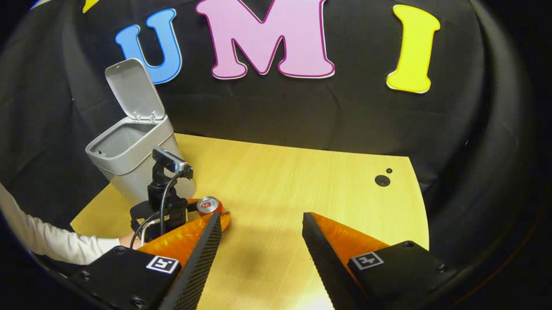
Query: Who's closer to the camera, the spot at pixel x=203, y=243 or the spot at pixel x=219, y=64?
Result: The spot at pixel x=203, y=243
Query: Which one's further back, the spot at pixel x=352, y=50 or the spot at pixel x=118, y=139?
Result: The spot at pixel x=118, y=139
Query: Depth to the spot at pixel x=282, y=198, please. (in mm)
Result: 547mm
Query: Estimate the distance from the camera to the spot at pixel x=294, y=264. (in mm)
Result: 384mm
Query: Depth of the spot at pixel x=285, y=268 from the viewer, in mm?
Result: 374mm
